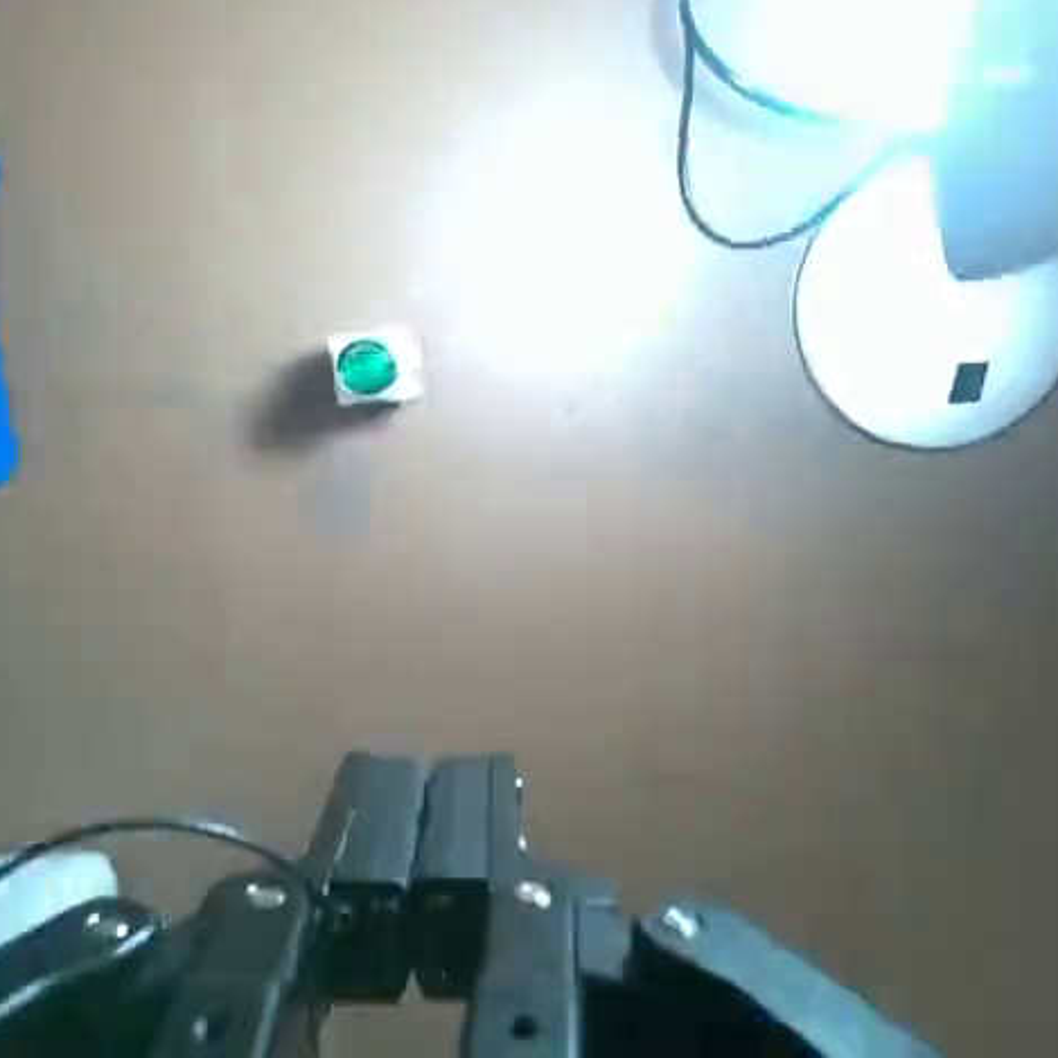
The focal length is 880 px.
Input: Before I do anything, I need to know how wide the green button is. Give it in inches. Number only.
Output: 0.9
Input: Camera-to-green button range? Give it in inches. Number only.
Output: 13.5
